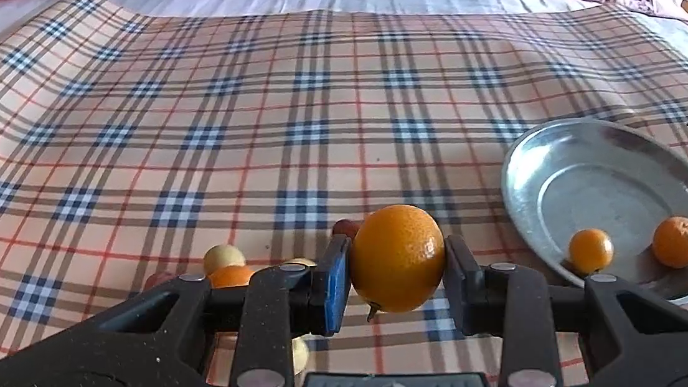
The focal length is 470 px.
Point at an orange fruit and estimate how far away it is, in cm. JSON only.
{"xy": [398, 247], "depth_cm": 13.4}
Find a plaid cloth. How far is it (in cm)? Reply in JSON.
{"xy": [108, 143], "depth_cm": 38.7}
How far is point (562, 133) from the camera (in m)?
0.414
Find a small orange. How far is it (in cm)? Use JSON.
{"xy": [592, 250], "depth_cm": 30.1}
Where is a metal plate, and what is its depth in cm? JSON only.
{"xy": [585, 171], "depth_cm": 40.5}
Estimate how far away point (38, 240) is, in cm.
28.1
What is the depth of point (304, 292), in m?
0.102
